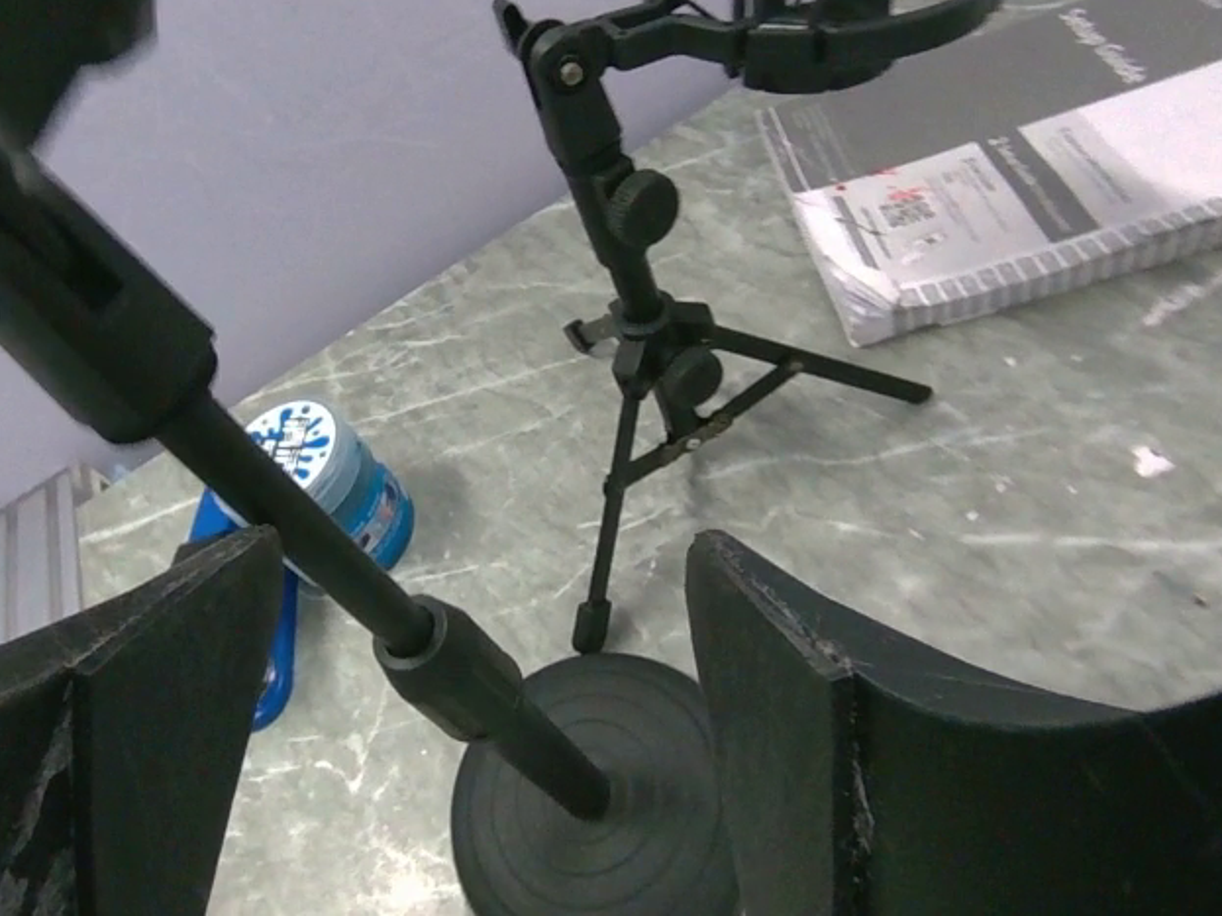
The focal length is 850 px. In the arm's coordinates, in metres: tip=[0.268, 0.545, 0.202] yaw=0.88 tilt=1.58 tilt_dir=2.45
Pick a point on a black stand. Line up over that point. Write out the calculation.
Black stand: at (665, 332)
Where the gripper would land: (696, 830)
Gap right in the image ≈ 0.025 m, after correcting for the viewing angle (in raw pixels, the point is left of the landing spot)
Gap up in the image ≈ 0.143 m
Image right, in the arm's axes = (cos(yaw), sin(yaw)) = (cos(0.88), sin(0.88)) = (0.637, 0.771)
Image up, in the arm's axes = (-sin(yaw), cos(yaw)) = (-0.771, 0.637)
Move = gap right × image right + gap up × image up = 0.025 × (0.637, 0.771) + 0.143 × (-0.771, 0.637) = (-0.094, 0.110) m
Target = tip + move = (0.268, 0.545) + (-0.094, 0.110) = (0.174, 0.655) m
Length of the move = √((-0.094)² + 0.110²) = 0.145 m
Lined up before moving (within 0.02 m)? 0.145 ≥ 0.02, so no
